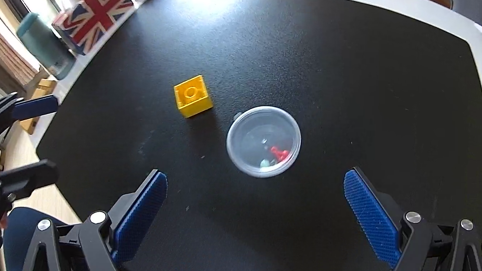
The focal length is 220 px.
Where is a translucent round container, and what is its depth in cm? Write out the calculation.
Pixel: (263, 139)
Opposite edges: (226, 141), (300, 141)
Size in the image = 300 - 226 = 74 px
True size: about 6.0 cm
Depth = focal length * true size / size in the image = 220 * 6.0 / 74 = 17.8 cm
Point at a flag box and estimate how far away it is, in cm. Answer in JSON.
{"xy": [81, 26], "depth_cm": 31.1}
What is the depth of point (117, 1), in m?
0.365
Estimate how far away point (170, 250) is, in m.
0.160
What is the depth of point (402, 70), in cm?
21.6
